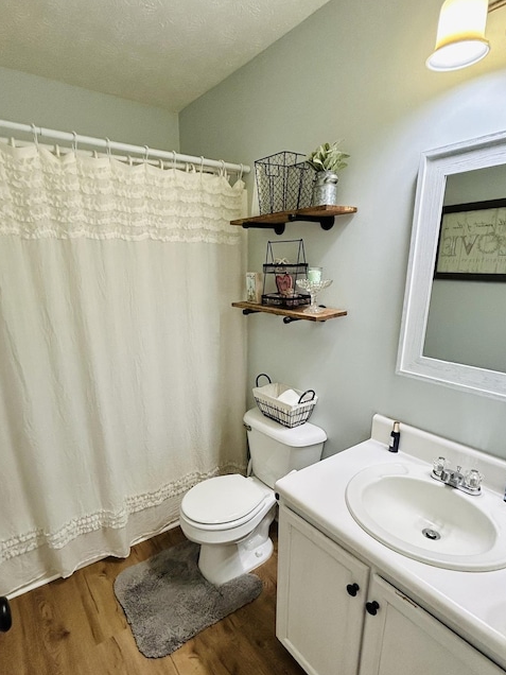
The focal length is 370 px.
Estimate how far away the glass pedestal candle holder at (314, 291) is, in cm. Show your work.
Opposite edges: (314, 268), (314, 312)
Actual span ≈ 18.4 cm
Span in pixels = 312 − 268 = 44 px
Distance from the camera = focal length × actual span / span in pixels = 370 × 18.4 / 44 = 154.7 cm
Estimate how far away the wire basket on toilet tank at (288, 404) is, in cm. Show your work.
Opposite edges: (252, 389), (313, 410)
Actual span ≈ 30.2 cm
Span in pixels = √((313 − 252)² + (410 − 389)²) = 65 px
Distance from the camera = focal length × actual span / span in pixels = 370 × 30.2 / 65 = 171.9 cm
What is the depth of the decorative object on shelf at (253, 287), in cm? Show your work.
Opposite edges: (253, 272), (253, 303)
Actual span ≈ 15.4 cm
Span in pixels = 303 − 272 = 31 px
Distance from the camera = focal length × actual span / span in pixels = 370 × 15.4 / 31 = 183.8 cm
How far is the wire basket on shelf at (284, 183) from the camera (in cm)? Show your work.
Opposite edges: (284, 151), (284, 212)
Actual span ≈ 25.6 cm
Span in pixels = 212 − 151 = 61 px
Distance from the camera = focal length × actual span / span in pixels = 370 × 25.6 / 61 = 155.3 cm
